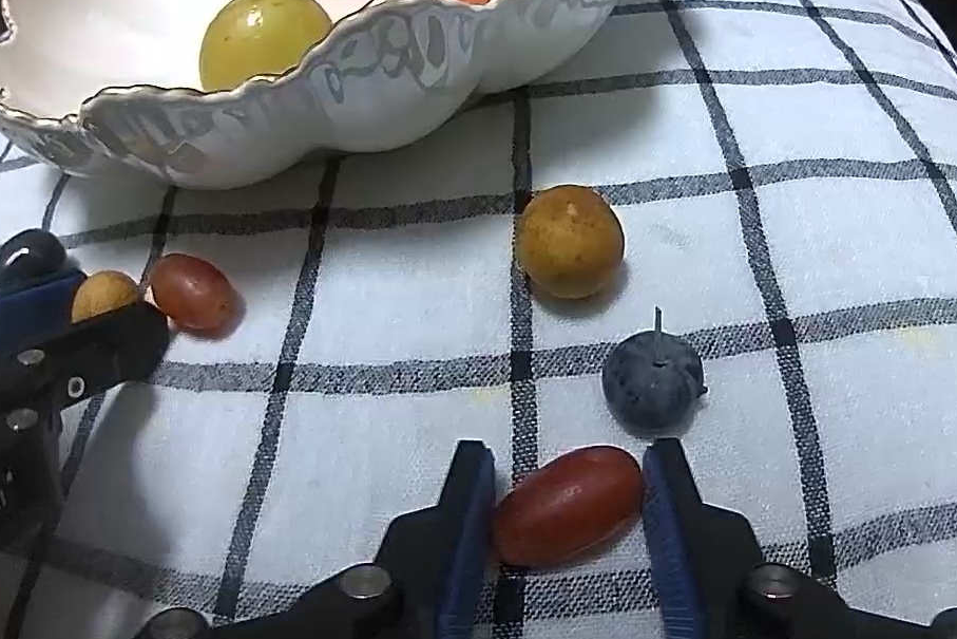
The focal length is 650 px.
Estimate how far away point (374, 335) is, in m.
0.15
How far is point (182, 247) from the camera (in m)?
0.17
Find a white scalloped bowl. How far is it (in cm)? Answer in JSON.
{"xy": [348, 22], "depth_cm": 11.5}
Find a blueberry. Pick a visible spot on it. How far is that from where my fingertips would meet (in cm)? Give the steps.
Where the fingertips would meet: at (573, 464), depth ≈ 12.9 cm
Blueberry: at (654, 378), depth ≈ 12.9 cm
Forward = object depth - fingertip depth = 12.9 - 12.9 = 0.0 cm
Right of the fingertips ≈ 1.6 cm
Down from the fingertips ≈ -1.8 cm
Total distance = sqrt(forward^2 + right^2 + down^2) = sqrt(0.0^2 + 1.6^2 + (-1.8)^2) = 2.4 cm
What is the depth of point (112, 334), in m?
0.13
